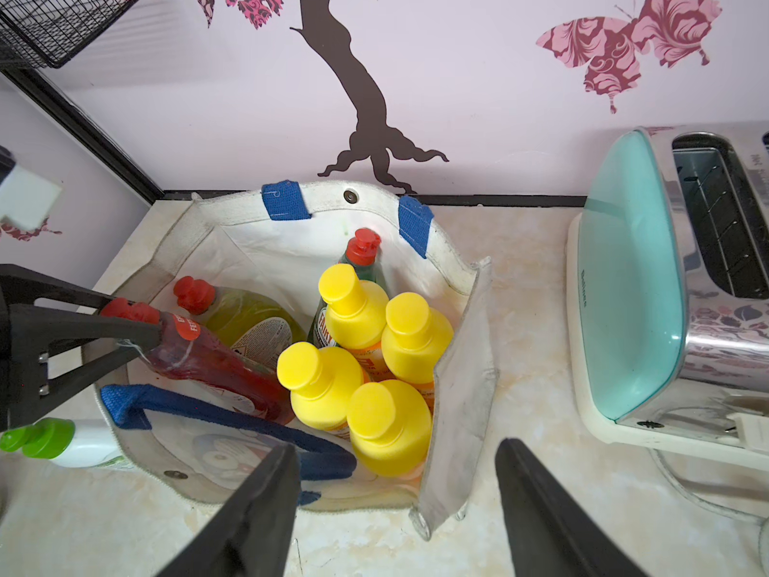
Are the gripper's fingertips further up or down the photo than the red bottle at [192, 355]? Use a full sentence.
The gripper's fingertips are further down in the photo.

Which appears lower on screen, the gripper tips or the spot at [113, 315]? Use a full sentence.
In the 2D image, the gripper tips appear lower than the spot at [113, 315].

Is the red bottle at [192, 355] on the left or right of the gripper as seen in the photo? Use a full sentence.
In the photo, the red bottle at [192, 355] is found to the left of the gripper.

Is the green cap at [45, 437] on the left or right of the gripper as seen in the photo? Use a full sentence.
In the photo, the green cap at [45, 437] is found to the left of the gripper.

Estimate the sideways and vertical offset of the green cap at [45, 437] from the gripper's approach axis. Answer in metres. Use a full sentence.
To center the green cap at [45, 437] on the tool axis, the gripper moves 0.306 metres to the left and 0.153 metres down.

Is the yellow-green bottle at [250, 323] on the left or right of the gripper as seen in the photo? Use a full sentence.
In the photo, the yellow-green bottle at [250, 323] is found to the left of the gripper.

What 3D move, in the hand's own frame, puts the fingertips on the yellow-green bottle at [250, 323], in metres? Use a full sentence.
The hand-frame displacement from the fingertips to the yellow-green bottle at [250, 323] is 0.162 metres to the left, 0.111 metres down and 0.231 metres forward.

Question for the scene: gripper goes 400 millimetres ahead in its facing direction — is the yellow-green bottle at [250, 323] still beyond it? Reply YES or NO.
NO

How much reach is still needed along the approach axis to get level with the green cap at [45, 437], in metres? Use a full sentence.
The remaining forward travel before the fingers are even with the green cap at [45, 437] is 0.127 metres.

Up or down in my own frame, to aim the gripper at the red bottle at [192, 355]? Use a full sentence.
For pointing at the red bottle at [192, 355], the required vertical shift in the gripper's own frame is down.

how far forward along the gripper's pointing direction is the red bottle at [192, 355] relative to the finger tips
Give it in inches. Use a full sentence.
The remaining forward travel before the fingers are even with the red bottle at [192, 355] is 5.7 inches.

